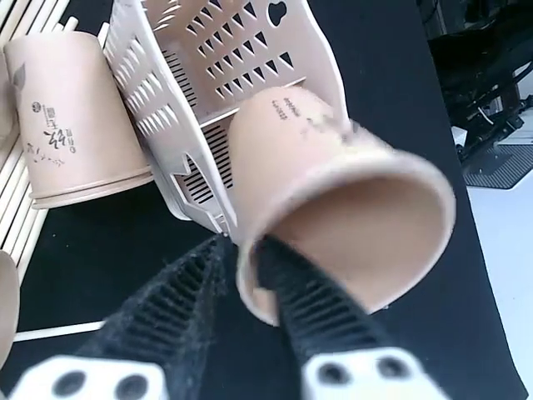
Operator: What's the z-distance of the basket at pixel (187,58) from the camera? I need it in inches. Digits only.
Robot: 11.4
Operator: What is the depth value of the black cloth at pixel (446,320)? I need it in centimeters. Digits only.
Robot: 47.8
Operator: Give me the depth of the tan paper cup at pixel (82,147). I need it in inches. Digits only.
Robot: 8.4
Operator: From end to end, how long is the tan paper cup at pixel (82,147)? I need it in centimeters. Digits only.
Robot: 9.7
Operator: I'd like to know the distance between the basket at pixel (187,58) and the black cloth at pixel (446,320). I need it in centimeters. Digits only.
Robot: 43.4
